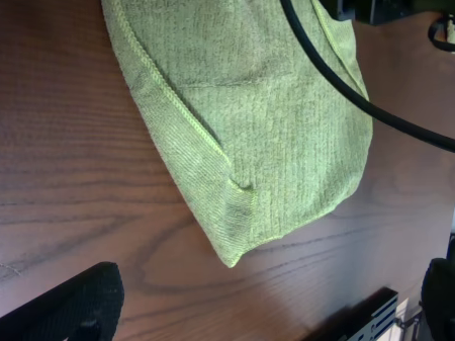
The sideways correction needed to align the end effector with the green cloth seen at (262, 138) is 4 mm left.
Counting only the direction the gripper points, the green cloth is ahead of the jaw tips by 202 mm.
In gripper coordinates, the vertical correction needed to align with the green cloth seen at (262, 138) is 40 mm down.
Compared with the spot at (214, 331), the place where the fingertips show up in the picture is higher.
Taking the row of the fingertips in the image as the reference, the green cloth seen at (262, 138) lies above it.
